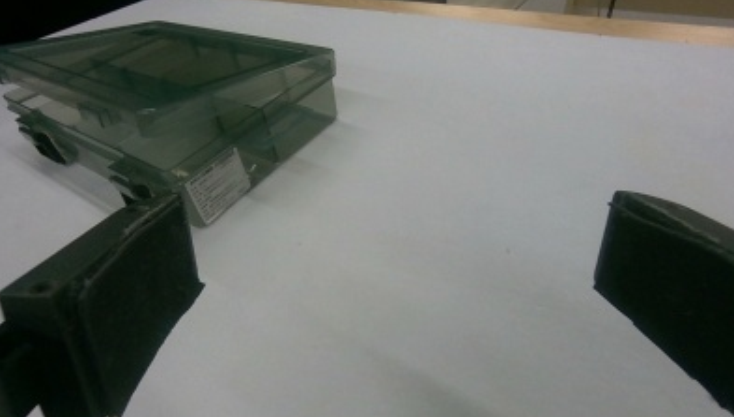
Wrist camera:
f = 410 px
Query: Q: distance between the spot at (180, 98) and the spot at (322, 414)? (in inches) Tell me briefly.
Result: Estimated: 6.1 inches.
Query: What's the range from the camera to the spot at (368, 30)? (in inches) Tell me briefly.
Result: Approximately 15.7 inches.
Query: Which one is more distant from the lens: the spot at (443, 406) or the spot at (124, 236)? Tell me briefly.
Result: Probably the spot at (443, 406).
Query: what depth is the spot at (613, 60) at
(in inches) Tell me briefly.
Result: It's about 11.7 inches away.
